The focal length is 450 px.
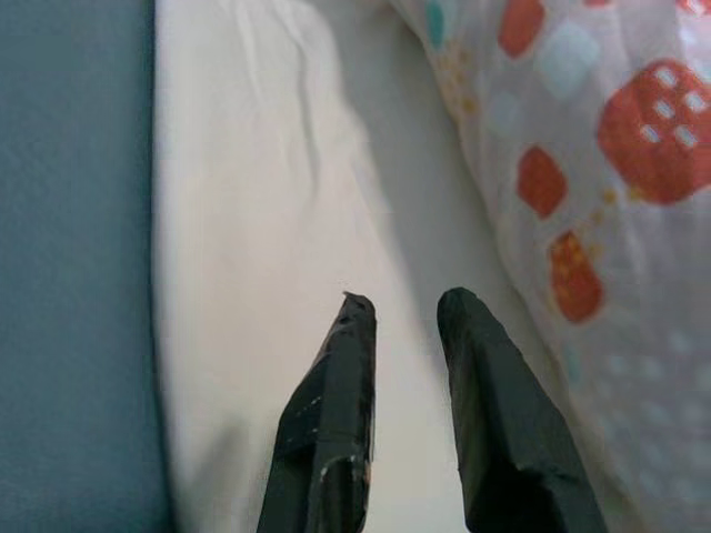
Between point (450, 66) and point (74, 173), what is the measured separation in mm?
248

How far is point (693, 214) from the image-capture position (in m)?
0.159

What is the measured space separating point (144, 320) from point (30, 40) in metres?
0.166

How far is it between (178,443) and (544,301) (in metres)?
0.213

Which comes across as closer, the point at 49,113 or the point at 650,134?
the point at 650,134

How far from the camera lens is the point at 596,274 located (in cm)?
19.6

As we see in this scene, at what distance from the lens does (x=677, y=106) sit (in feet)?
0.546

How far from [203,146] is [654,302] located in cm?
32.3

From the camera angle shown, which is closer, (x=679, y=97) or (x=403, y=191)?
(x=679, y=97)

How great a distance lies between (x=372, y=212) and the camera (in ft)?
1.013

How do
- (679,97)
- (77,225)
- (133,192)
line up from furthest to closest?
(133,192), (77,225), (679,97)

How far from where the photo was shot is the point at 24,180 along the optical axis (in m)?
0.210

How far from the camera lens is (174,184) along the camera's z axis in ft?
1.123

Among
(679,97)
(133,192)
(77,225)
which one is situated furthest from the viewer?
(133,192)

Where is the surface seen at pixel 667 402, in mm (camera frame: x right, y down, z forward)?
(125, 56, 183)

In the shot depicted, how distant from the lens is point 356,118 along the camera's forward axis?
0.365 meters

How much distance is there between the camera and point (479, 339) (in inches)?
3.21

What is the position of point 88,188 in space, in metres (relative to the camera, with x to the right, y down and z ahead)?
(-0.156, -0.044, 0.261)

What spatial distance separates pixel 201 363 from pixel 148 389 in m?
0.036

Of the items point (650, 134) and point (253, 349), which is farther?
point (253, 349)

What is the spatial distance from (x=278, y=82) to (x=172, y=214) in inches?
6.28

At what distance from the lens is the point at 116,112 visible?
321 mm

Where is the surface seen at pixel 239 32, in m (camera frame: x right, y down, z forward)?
(-0.119, -0.233, 0.454)
